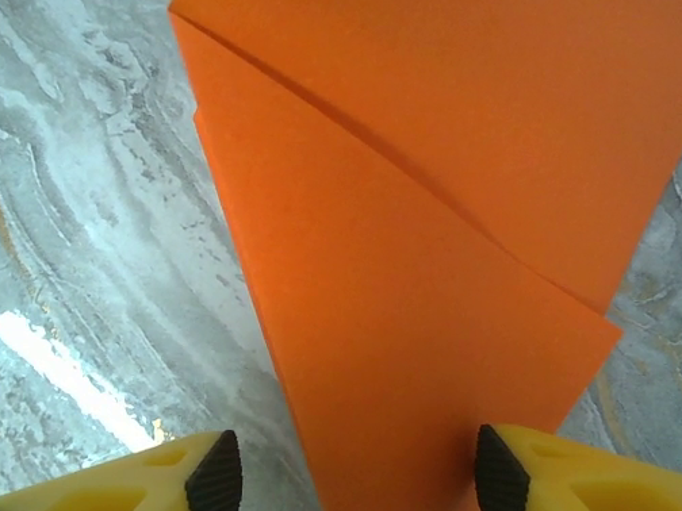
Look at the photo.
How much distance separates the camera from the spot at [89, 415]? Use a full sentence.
From the lens, the spot at [89, 415] is about 113 millimetres away.
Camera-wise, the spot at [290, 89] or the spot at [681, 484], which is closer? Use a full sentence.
Of the spot at [290, 89] and the spot at [681, 484], nearest the camera position is the spot at [681, 484].
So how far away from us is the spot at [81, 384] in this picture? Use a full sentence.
The depth of the spot at [81, 384] is 113 millimetres.
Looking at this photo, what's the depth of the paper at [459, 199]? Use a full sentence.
The estimated depth of the paper at [459, 199] from the camera is 100 millimetres.
